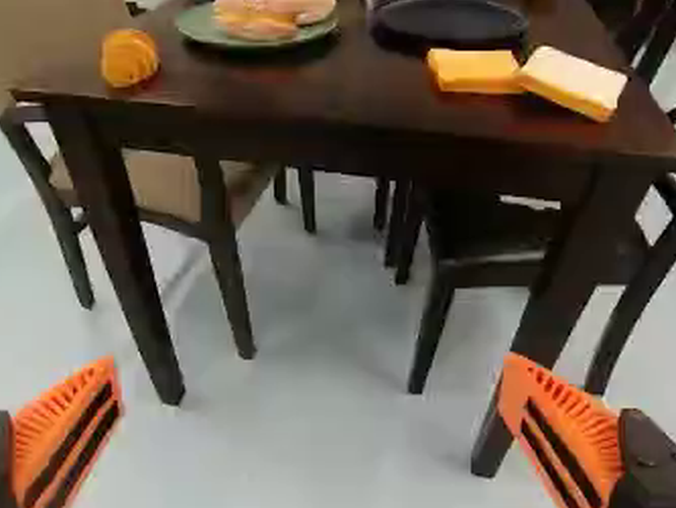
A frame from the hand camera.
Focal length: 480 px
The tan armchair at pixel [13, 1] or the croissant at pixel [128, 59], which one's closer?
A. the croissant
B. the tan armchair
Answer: A
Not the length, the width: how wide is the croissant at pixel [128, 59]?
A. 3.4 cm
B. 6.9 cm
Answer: B
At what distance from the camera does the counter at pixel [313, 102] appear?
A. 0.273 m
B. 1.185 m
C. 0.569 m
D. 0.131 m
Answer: C
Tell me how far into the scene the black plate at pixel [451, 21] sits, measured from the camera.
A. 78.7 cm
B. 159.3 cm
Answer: A
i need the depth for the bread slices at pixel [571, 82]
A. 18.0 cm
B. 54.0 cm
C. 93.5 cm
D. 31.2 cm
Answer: B
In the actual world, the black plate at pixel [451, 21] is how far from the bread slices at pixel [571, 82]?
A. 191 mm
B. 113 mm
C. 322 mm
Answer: C
